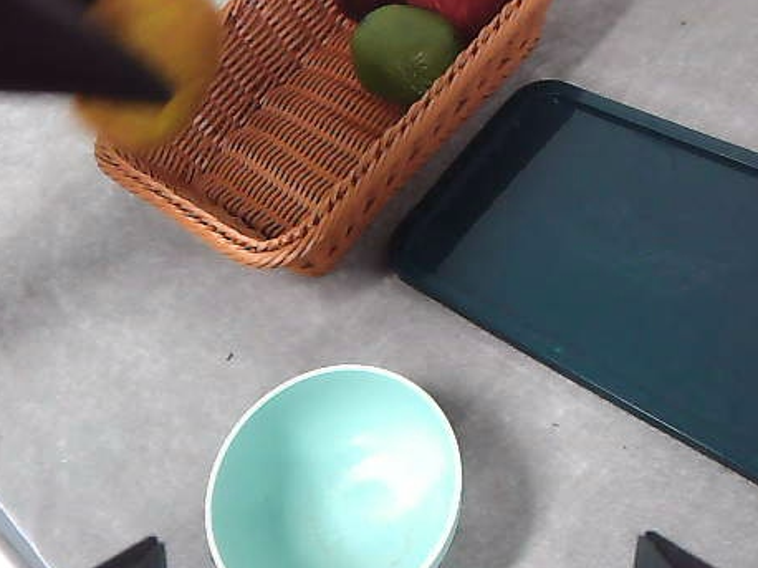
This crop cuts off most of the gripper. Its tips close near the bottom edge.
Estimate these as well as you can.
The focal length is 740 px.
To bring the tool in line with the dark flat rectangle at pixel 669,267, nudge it right.
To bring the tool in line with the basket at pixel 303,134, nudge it left.
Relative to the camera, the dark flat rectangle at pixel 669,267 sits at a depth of 39.4 centimetres.
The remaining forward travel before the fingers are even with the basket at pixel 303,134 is 42.6 centimetres.
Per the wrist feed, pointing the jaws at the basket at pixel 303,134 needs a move up.
